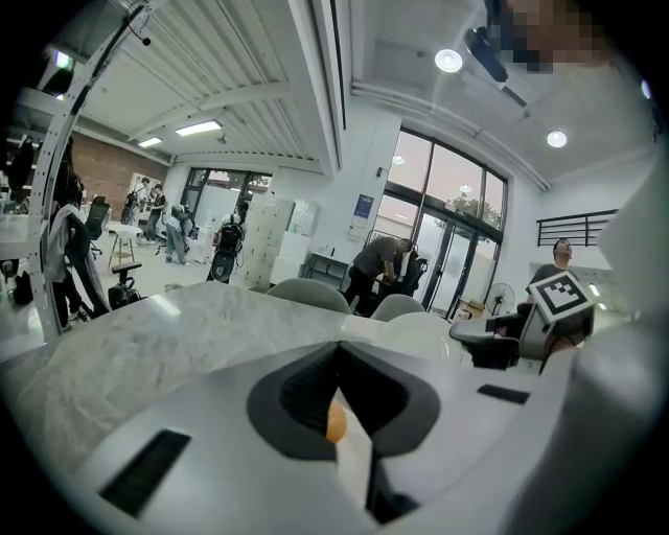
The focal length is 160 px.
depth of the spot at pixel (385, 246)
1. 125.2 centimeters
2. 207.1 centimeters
2
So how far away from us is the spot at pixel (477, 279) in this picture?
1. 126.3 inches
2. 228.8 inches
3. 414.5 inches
1
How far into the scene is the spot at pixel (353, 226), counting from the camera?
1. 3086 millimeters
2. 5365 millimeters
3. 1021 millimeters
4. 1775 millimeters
1
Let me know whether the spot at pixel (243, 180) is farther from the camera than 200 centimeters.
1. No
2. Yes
2
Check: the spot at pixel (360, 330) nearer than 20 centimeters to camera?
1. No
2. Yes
1
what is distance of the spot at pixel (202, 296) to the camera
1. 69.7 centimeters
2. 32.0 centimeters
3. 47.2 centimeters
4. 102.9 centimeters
2
